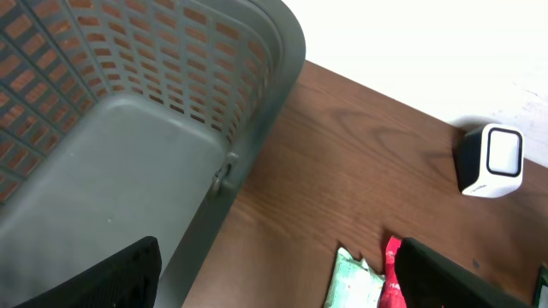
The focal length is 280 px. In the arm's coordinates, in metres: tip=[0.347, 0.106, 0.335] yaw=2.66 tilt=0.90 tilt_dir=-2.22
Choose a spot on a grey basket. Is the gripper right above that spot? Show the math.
Grey basket: pixel (128, 129)
Where the gripper would land: (225, 273)
Offset right in the picture ≈ -0.175 m
Offset up in the picture ≈ 0.216 m
Picture right, in the arm's axes = (cos(yaw), sin(yaw)) = (cos(2.66), sin(2.66)) = (-0.886, 0.463)
Picture up, in the arm's axes = (-sin(yaw), cos(yaw)) = (-0.463, -0.886)
Move = offset right × picture right + offset up × picture up = -0.175 × (-0.886, 0.463) + 0.216 × (-0.463, -0.886) = (0.055, -0.272) m
New position = tip + move = (0.347, 0.106) + (0.055, -0.272) = (0.402, -0.166) m
Distance to move = √(0.055² + (-0.272)²) = 0.278 m
Lined up (within 0.02 m)? 0.278 ≥ 0.02, so no
